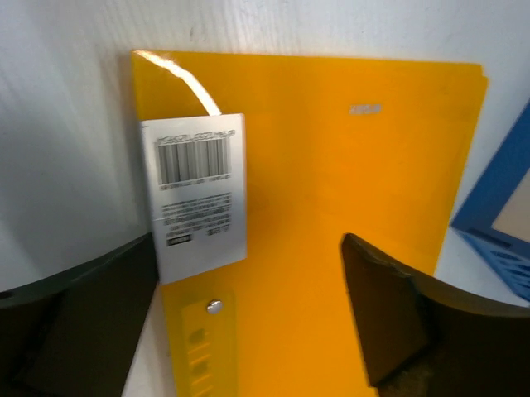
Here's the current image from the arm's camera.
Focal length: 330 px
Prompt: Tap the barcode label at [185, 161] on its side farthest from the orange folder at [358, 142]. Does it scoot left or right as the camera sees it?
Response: right

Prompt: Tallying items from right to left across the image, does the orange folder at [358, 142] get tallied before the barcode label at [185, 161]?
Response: yes

